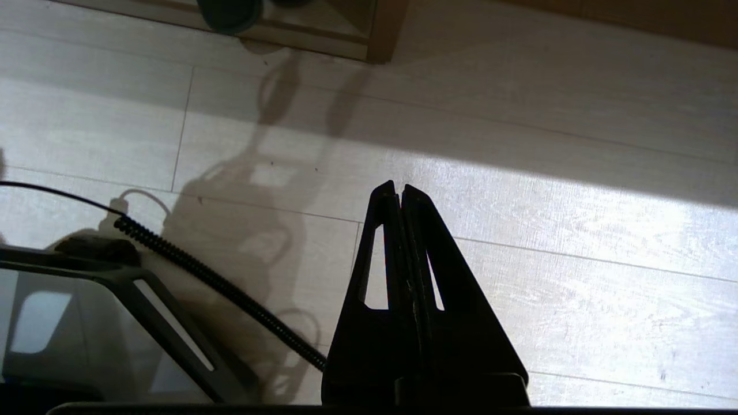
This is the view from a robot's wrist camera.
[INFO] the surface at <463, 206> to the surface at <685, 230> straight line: 38 cm
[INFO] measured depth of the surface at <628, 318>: 61 cm
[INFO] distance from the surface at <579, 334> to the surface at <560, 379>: 8 cm
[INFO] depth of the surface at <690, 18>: 63 cm
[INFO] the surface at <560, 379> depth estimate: 61 cm
